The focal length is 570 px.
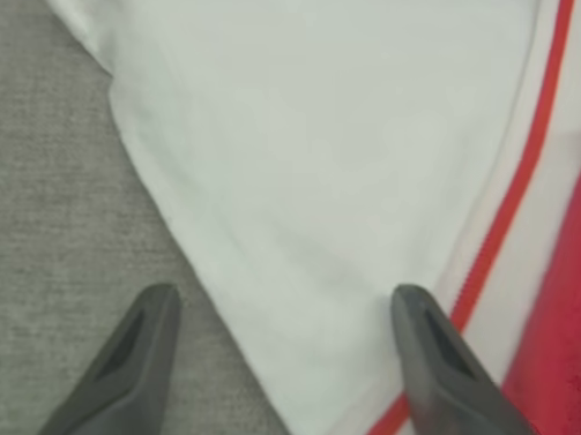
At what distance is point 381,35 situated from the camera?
0.473 ft

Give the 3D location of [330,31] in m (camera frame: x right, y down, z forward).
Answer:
(0.010, -0.045, 0.142)

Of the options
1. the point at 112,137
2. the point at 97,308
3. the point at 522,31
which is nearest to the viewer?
the point at 97,308

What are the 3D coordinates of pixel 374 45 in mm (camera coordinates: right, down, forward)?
(21, -42, 142)

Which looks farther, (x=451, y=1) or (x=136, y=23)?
(x=451, y=1)

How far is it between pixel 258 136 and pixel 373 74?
1.36 inches

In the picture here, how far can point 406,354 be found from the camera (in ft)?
0.300

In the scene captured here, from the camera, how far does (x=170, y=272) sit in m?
0.112

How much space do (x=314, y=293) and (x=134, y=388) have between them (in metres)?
0.043

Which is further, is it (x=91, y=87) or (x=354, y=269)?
(x=91, y=87)

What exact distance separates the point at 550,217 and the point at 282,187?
57 millimetres

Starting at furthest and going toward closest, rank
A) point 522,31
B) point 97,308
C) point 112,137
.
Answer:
point 522,31 > point 112,137 > point 97,308

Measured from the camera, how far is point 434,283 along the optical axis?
0.111 m

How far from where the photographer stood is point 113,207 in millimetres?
117

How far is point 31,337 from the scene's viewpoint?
0.099 m

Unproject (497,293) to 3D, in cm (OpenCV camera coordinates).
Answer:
(4.1, 1.5, 11.0)

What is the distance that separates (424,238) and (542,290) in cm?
2.5

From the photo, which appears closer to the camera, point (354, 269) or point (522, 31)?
point (354, 269)

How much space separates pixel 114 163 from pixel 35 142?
0.056 ft

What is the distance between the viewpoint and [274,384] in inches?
3.87

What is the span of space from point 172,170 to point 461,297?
0.212ft

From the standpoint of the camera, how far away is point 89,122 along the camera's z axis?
0.415ft

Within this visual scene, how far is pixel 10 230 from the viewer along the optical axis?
0.111 m
